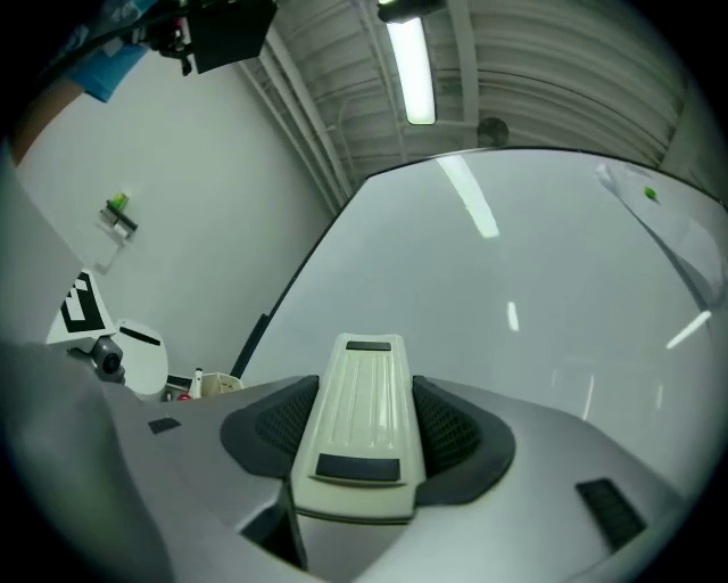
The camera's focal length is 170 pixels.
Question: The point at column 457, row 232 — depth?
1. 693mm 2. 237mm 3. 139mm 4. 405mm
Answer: 2. 237mm

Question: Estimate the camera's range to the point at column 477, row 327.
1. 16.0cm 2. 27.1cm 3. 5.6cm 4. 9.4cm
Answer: 1. 16.0cm

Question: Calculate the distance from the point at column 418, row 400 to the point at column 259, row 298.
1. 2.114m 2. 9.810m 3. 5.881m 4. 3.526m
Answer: 1. 2.114m

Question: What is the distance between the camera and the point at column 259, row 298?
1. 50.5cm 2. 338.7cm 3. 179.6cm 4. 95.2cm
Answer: 3. 179.6cm

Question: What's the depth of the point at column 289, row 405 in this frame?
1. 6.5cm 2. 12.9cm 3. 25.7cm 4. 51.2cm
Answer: 1. 6.5cm

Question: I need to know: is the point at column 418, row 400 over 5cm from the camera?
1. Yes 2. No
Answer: 1. Yes

